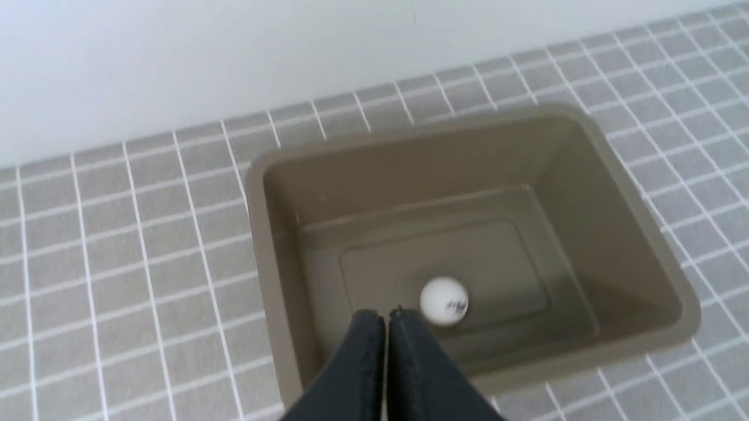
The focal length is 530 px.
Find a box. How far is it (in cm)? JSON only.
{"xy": [649, 233], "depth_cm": 42.4}
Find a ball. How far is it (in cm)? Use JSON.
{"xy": [443, 301], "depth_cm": 45.0}
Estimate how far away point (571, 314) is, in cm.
47.8
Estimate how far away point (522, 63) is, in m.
0.658
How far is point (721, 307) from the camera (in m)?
0.511
